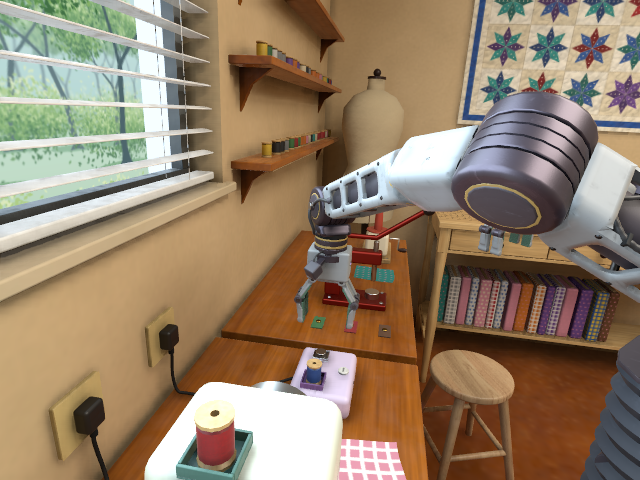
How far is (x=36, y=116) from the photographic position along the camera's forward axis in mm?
3396

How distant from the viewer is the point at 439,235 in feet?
6.038

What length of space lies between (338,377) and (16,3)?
13.058 feet

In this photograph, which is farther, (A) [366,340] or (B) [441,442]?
(B) [441,442]

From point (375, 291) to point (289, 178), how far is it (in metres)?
0.672

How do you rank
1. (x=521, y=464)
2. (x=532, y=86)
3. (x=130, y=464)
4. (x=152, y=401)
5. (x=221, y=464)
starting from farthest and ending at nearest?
(x=532, y=86)
(x=521, y=464)
(x=152, y=401)
(x=130, y=464)
(x=221, y=464)

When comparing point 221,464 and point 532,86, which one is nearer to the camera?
point 221,464

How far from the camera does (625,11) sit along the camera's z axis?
193.7 centimetres

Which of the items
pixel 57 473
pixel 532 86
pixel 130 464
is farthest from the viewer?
pixel 532 86

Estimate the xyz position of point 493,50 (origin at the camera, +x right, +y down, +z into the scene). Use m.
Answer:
(0.908, -0.992, 2.083)

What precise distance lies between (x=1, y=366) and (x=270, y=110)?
105.3 cm

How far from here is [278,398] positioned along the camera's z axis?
378mm

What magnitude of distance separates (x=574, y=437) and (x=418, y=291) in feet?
3.563

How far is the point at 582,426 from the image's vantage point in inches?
72.53

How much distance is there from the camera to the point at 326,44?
201.2cm

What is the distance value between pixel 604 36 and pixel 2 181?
162.96 inches

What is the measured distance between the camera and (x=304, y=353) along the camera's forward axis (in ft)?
2.841

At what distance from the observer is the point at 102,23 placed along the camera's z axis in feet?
13.250

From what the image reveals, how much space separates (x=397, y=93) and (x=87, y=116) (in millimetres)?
3269

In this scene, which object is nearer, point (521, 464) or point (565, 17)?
point (521, 464)

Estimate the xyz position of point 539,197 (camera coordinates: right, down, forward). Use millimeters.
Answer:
(181, -35, 329)

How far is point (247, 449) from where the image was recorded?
31.1 cm

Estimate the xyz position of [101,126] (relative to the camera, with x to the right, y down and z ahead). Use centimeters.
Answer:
(-228.7, -118.8, 416.4)
